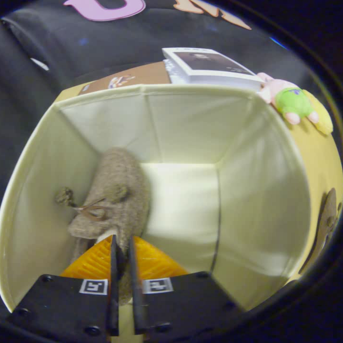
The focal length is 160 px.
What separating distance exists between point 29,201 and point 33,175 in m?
0.03

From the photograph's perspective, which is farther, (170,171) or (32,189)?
(170,171)

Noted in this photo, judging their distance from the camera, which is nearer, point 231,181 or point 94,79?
point 231,181

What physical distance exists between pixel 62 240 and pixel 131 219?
0.268ft

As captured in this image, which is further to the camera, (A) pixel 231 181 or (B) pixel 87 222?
(A) pixel 231 181

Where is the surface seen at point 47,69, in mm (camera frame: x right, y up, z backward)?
(-535, 613, -419)

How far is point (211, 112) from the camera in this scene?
0.13 m

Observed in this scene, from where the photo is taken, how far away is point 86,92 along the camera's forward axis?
33.5cm

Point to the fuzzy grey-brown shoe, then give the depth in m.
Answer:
(115, 195), 0.134 m

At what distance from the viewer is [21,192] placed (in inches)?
3.00

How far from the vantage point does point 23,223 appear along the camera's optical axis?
2.91 inches

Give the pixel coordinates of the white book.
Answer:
(211,64)

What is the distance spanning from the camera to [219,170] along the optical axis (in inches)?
8.06

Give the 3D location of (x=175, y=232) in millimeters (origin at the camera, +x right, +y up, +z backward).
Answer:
(8, -85, -182)

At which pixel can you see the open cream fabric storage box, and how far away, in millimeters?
(196,118), 137 millimeters

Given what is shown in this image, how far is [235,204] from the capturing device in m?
0.15

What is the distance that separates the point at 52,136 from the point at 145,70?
0.33 metres

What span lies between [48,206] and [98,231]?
0.179 ft

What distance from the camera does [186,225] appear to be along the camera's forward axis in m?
0.18

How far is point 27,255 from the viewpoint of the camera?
0.07 meters
